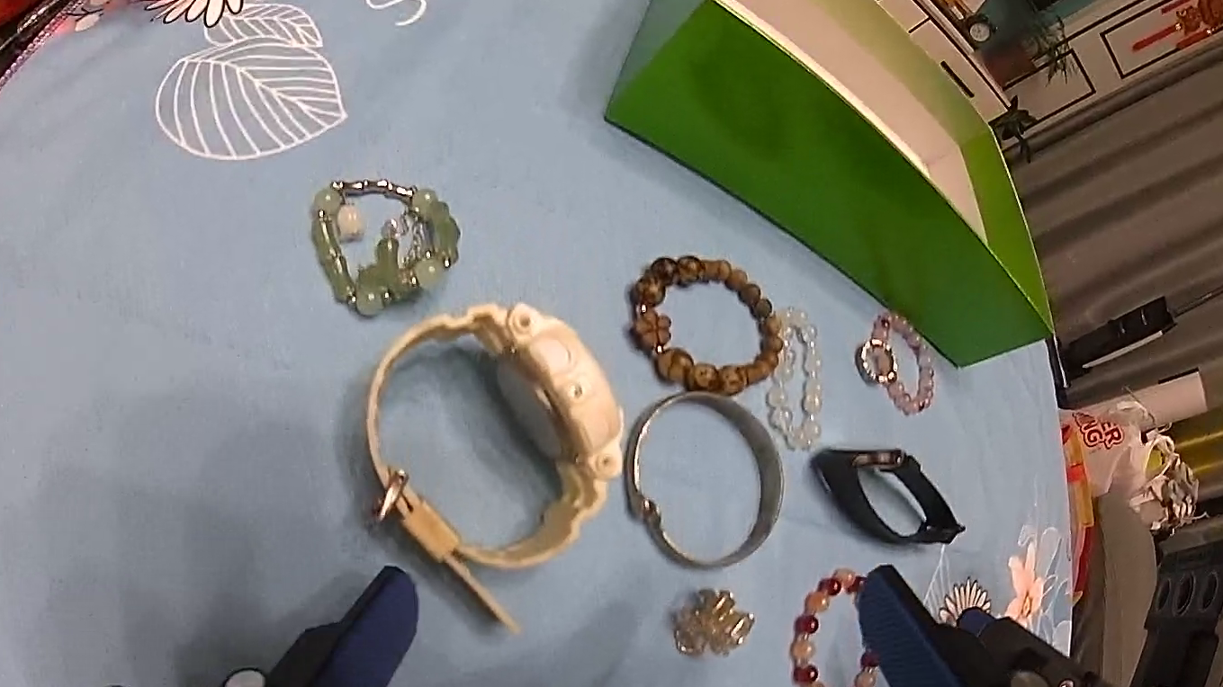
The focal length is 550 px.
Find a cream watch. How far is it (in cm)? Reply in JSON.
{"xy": [544, 352], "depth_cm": 12.1}
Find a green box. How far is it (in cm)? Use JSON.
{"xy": [763, 73], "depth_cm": 16.8}
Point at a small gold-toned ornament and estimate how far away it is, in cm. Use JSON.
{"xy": [714, 624], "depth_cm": 15.9}
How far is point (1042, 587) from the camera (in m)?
0.35
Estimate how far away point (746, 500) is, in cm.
19.4
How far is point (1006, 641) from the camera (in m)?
0.15
